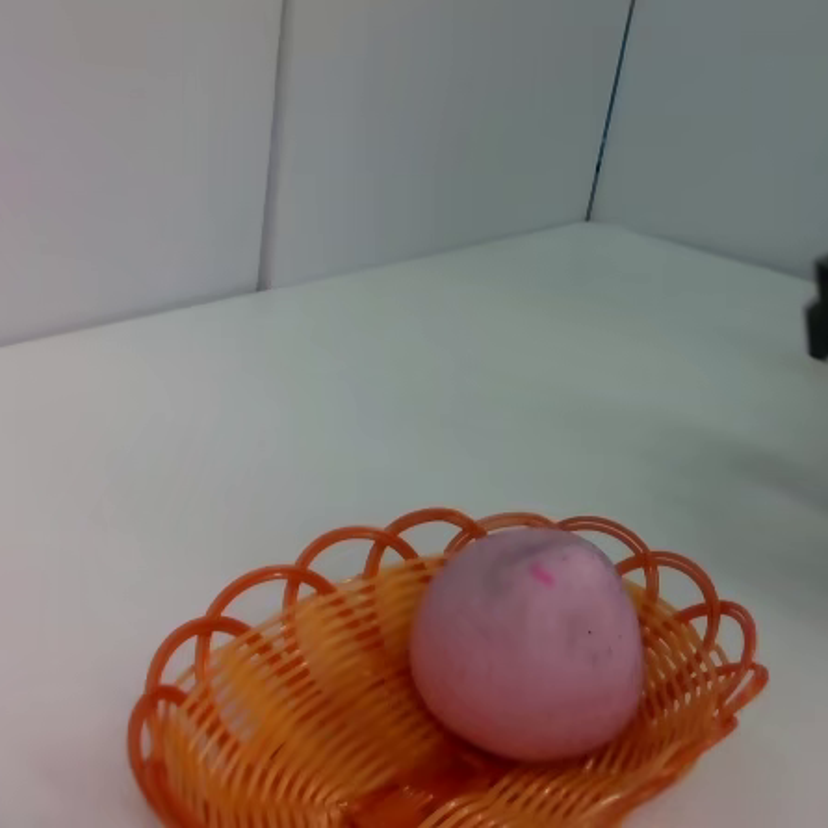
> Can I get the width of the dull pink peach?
61 millimeters
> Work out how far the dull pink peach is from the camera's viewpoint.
284 millimeters
